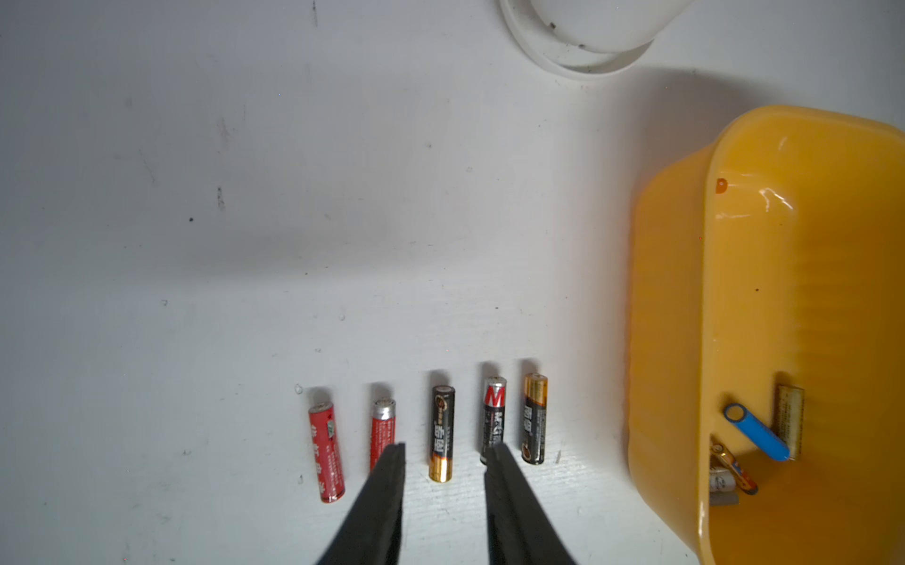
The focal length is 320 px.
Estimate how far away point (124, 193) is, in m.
0.169
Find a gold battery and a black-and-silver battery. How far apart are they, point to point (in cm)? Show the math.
Gold battery: pixel (790, 395), depth: about 22.8 cm
Black-and-silver battery: pixel (495, 383), depth: about 18.9 cm
Gap in the image plane: about 21.9 cm
Depth gap = 22.8 - 18.9 = 3.9 cm
Total distance = sqrt(gap in the image plane^2 + depth gap^2) = sqrt(21.9^2 + 3.9^2) = 22.2 cm
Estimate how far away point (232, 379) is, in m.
0.176
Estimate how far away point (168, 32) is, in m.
0.175
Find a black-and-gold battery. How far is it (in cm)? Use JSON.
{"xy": [444, 393], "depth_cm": 18.3}
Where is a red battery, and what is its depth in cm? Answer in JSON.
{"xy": [328, 465], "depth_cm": 17.2}
